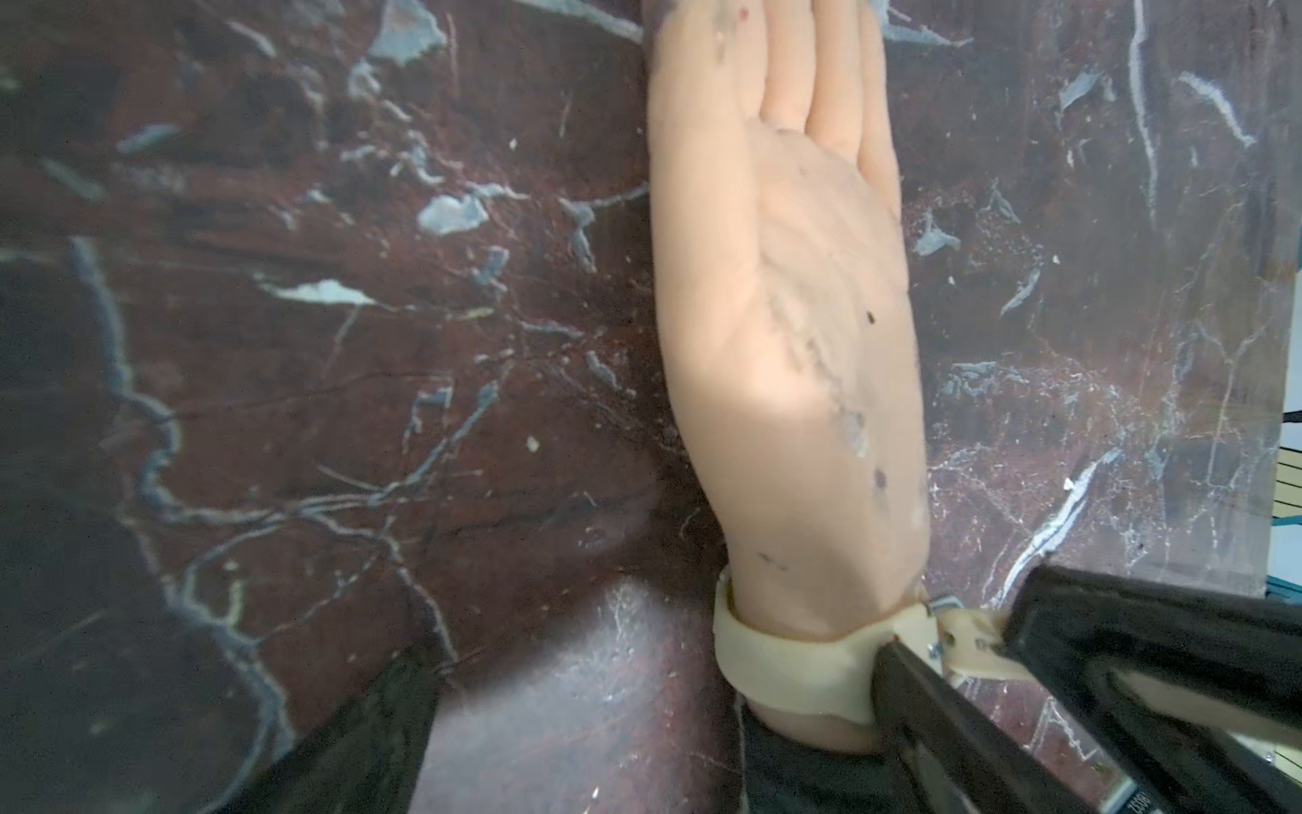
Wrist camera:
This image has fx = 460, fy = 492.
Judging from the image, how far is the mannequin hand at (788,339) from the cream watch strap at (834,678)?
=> 2.7 inches
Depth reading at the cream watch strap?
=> 3.7 inches
